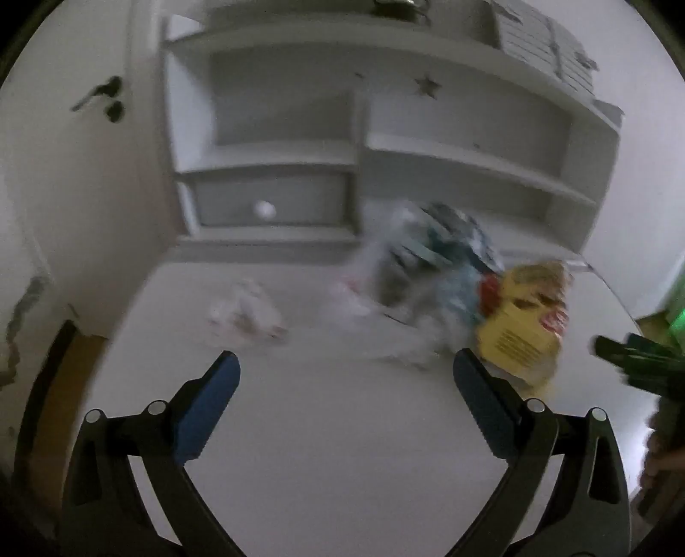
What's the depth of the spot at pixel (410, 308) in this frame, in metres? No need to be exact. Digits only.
0.26

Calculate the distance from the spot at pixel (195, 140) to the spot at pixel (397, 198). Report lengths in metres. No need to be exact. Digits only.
0.37

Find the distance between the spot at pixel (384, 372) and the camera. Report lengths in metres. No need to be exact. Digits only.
0.22

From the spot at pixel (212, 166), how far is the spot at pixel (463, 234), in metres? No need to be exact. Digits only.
0.34

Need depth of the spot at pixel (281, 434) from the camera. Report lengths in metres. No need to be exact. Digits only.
0.17

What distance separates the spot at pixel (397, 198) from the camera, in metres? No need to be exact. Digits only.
0.47

